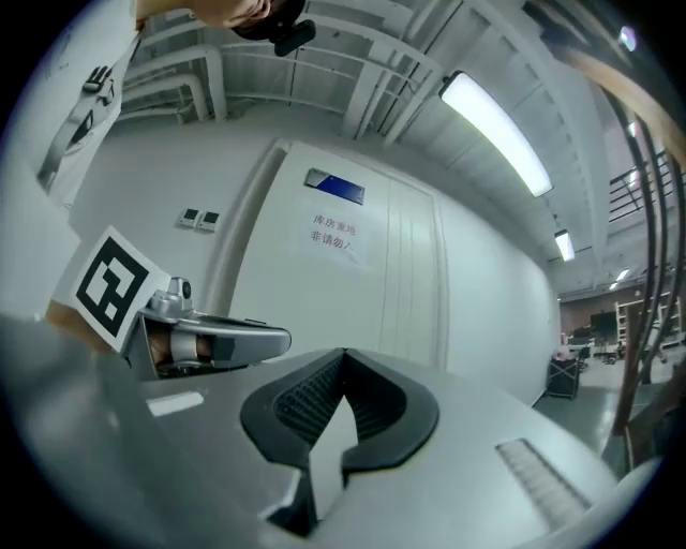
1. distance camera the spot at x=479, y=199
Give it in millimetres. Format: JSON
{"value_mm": 1242}
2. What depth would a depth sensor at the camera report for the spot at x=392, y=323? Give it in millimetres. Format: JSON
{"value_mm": 666}
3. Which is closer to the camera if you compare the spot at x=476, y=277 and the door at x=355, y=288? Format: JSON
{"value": "door at x=355, y=288"}
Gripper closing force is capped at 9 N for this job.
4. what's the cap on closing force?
9 N
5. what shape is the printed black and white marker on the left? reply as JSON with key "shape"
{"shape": "square"}
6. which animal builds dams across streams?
the beaver
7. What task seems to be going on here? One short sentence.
Someone seems to be moving a hand-held gripper around in front of a closed storeroom door.
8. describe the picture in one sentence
A fisheye view over a gripper shows a pale door with a blue plate and red Chinese lettering, white walls, exposed ceiling pipes and bright lights, with a cluttered work area off to the right.
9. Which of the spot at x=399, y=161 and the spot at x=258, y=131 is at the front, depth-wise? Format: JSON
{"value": "spot at x=258, y=131"}
